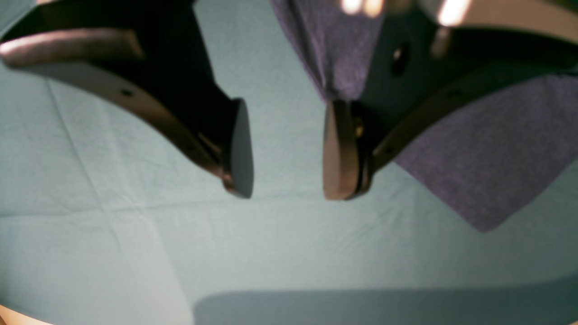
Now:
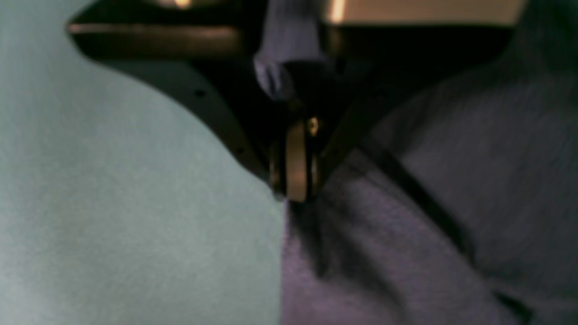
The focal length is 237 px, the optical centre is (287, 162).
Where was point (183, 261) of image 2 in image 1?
[312, 132]
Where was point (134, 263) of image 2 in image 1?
[283, 142]
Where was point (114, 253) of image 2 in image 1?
[269, 140]
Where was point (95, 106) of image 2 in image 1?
[232, 44]
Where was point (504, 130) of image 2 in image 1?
out of view
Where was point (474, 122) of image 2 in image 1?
out of view
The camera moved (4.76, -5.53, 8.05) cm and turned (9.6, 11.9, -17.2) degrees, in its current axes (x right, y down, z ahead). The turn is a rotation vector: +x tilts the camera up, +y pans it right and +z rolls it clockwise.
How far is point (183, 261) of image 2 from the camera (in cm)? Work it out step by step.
In image 1: (312, 132)
Lens distortion: small
With the camera's turn undone = (312, 132) rotated by (-9.6, -11.9, 17.2) degrees = (265, 173)
Shift in y = 173 - 261 = -88 px
Pixels from centre = 173 - 162 = 11 px
Depth = (focal length × move down - pixels from centre × move ahead) / shift = (237 × (-5.53) - 11 × 8.05) / (-88) = (-1310.61 - 88.55) / (-88) = -1399.16 / (-88) = 15.9 cm
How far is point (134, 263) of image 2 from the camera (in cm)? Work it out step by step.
In image 1: (283, 142)
Lens distortion: small
With the camera's turn undone = (283, 142) rotated by (-9.6, -11.9, 17.2) degrees = (234, 174)
Shift in x = 234 - 134 = 100 px
Pixels from centre = 234 - 287 = -53 px
Depth = (focal length × move right - pixels from centre × move ahead) / shift = (237 × 4.76 - (-53) × 8.05) / 100 = (1128.12 - (-426.65)) / 100 = 1554.77 / 100 = 15.5 cm
